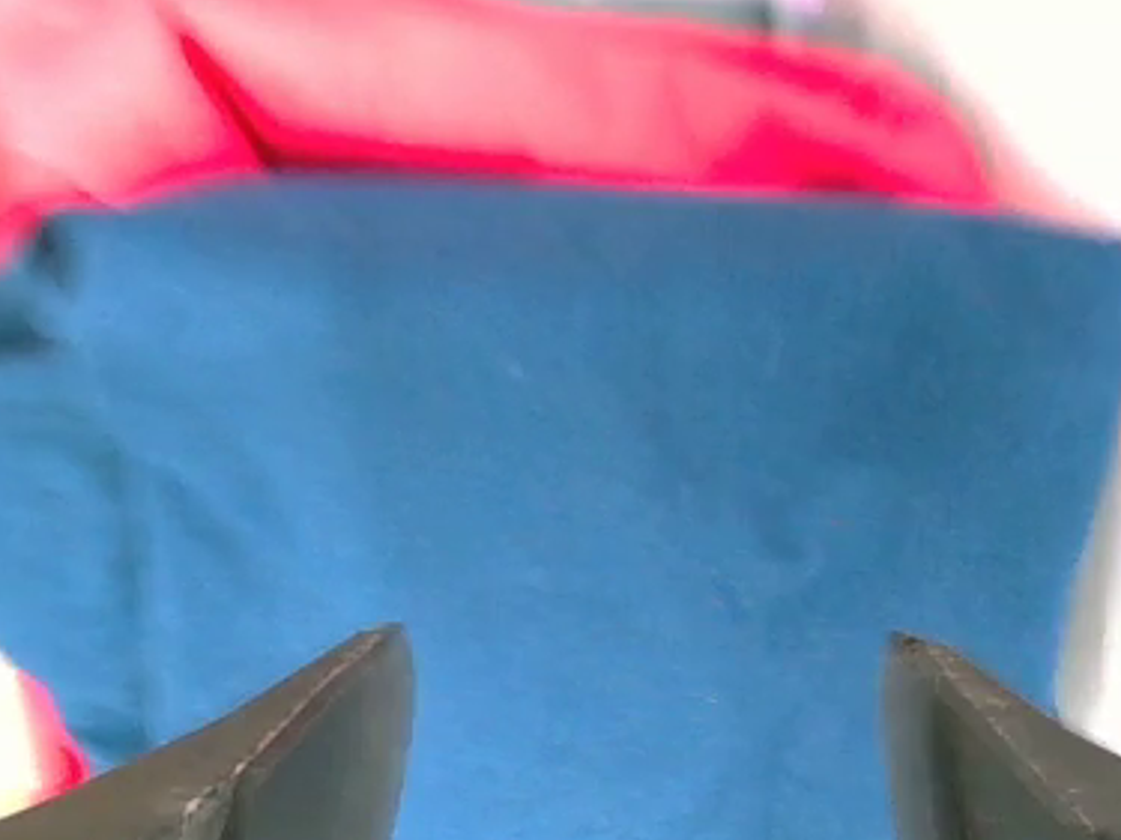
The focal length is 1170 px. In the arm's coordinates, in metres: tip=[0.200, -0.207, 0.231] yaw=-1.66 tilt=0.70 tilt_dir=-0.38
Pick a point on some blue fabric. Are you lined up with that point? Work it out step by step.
Blue fabric: at (653, 452)
Going straight down, the gripper lands at: (553, 529)
Gap right in the image ≈ 0.019 m
Gap up in the image ≈ 0.015 m
Image right, in the arm's axes = (cos(yaw), sin(yaw)) = (cos(-1.66), sin(-1.66)) = (-0.089, -0.996)
Image up, in the arm's axes = (-sin(yaw), cos(yaw)) = (0.996, -0.089)
Move = gap right × image right + gap up × image up = 0.019 × (-0.089, -0.996) + 0.015 × (0.996, -0.089) = (0.013, -0.020) m
Target = tip + move = (0.200, -0.207) + (0.013, -0.020) = (0.213, -0.227) m
Distance to move = √(0.013² + (-0.020)²) = 0.024 m
Lined up (within 0.02 m)? 0.024 ≥ 0.02, so no
